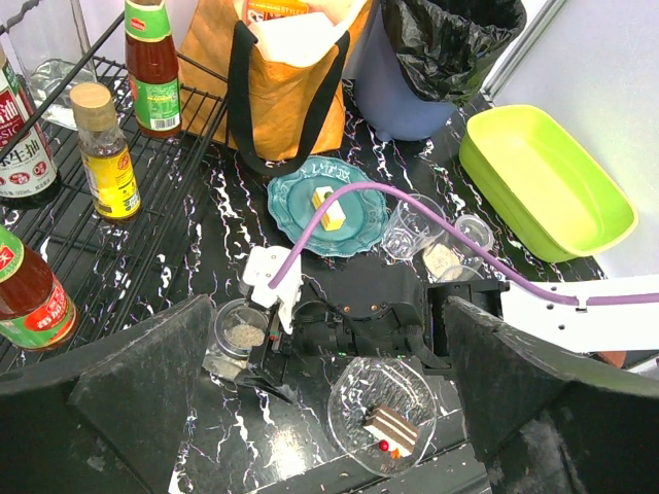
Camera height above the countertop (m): 0.54
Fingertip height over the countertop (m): 0.41
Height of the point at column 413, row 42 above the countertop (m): 0.23
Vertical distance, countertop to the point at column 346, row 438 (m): 0.00
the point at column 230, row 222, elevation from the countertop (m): 0.00
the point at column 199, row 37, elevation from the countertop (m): 0.18
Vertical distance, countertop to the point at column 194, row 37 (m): 0.17
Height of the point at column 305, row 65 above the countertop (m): 0.24
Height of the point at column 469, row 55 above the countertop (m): 0.25
